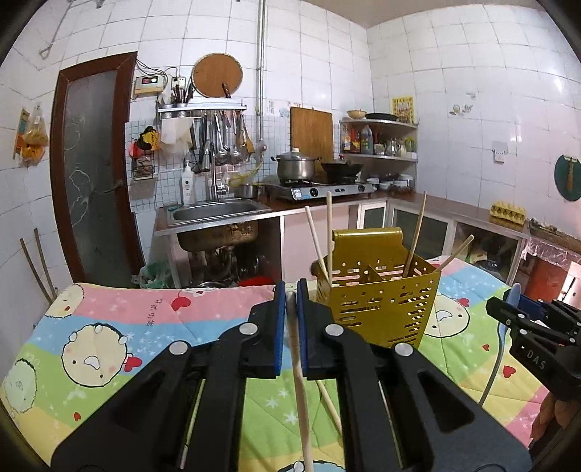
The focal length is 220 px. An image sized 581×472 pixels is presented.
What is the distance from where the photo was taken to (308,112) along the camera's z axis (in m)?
1.657

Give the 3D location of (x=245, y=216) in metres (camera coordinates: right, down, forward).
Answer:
(-0.208, -0.070, 1.024)

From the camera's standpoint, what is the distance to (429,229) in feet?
4.279

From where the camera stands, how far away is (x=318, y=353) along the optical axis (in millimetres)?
68

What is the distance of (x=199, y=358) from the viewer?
6.4cm

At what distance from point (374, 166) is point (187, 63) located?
193.6cm

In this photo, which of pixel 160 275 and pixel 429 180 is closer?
pixel 160 275

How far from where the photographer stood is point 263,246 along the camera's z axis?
4.427ft

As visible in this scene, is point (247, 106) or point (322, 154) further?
point (322, 154)

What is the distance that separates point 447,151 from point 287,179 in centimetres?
143.7

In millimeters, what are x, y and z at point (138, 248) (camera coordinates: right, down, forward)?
(-1033, 118, 1277)

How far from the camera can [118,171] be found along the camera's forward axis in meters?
1.087

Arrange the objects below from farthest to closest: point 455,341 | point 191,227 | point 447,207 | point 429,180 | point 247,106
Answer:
point 429,180 > point 247,106 > point 447,207 > point 191,227 > point 455,341

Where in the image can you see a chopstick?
(301, 399)

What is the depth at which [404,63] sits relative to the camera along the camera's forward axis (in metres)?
1.552

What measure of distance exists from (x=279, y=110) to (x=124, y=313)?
165.4 cm

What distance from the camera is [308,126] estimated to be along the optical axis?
1693mm

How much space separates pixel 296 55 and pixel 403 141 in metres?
1.244
